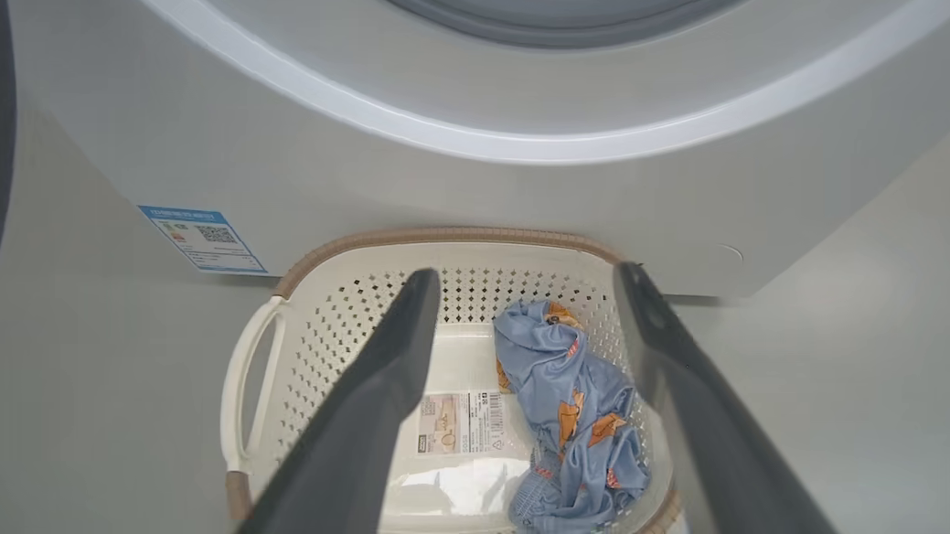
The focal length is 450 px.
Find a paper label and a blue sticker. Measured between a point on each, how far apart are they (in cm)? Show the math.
Paper label: at (463, 422), depth ≈ 39.9 cm
Blue sticker: at (198, 230), depth ≈ 37.0 cm
Difference across the image ≈ 27.8 cm
Depth difference = 39.9 - 37.0 = 2.9 cm
Straight-line distance = √(difference across the image² + depth difference²) = √(27.8² + 2.9²) = 28.0 cm
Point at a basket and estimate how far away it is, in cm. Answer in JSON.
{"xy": [499, 265], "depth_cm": 38.7}
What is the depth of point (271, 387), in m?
0.290
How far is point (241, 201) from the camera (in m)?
0.336
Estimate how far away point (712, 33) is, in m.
0.251
